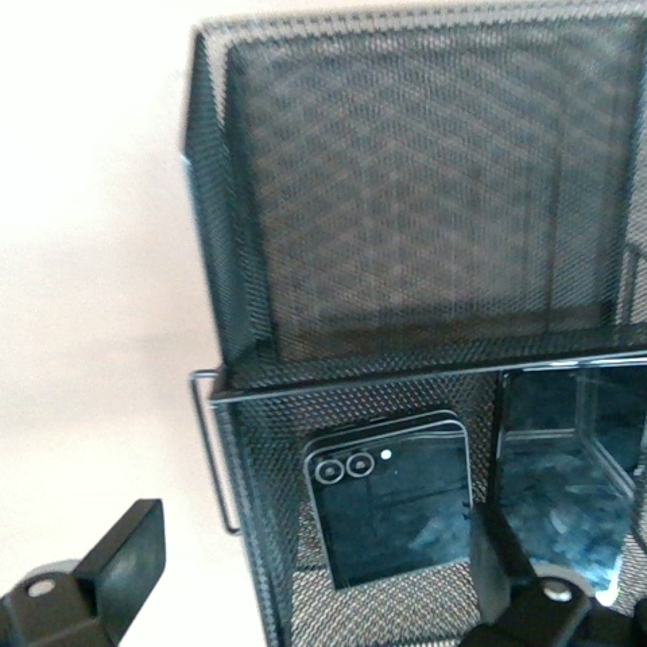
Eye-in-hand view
To pick up the black flip phone at 386,500, how wide is it across? Use cm.

It's about 7.1 centimeters across.

Judging from the image, how far is the black flip phone at 386,500 from the long black slab phone at 570,472? Use cm.

Around 8.7 centimeters.

